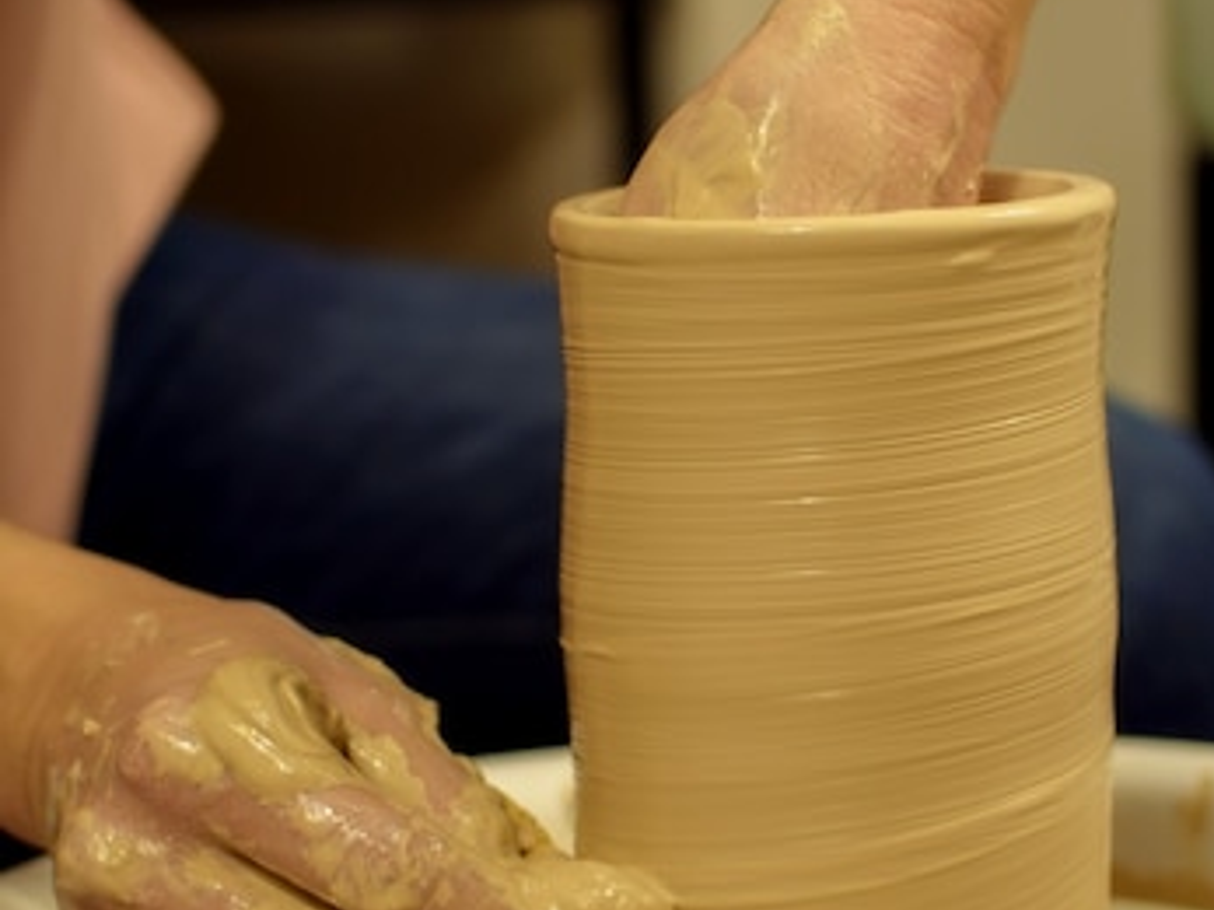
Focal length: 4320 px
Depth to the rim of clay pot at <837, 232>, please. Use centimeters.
The depth is 88.4 centimeters.
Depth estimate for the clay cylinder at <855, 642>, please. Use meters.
It's roughly 0.903 meters from the lens.
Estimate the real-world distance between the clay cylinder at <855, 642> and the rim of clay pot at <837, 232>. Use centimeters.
Best guess: 8.6 centimeters.
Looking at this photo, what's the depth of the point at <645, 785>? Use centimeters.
92.8 centimeters from the camera.
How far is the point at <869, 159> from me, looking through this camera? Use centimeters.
The point at <869, 159> sits about 93.6 centimeters away.
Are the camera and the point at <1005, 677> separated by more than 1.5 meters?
No.
